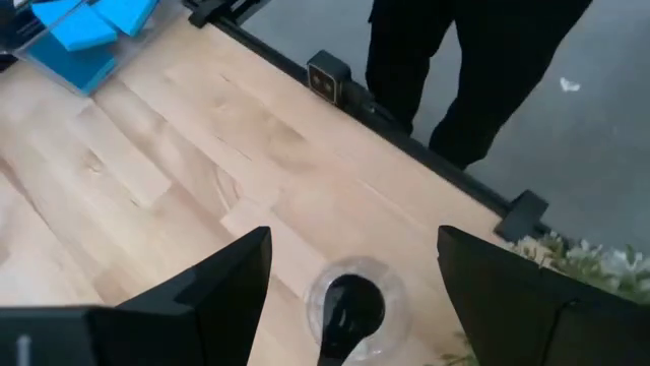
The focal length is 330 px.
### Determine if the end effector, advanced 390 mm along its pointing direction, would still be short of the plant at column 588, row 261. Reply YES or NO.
NO

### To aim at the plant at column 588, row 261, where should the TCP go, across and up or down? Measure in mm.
right 231 mm, then down 114 mm

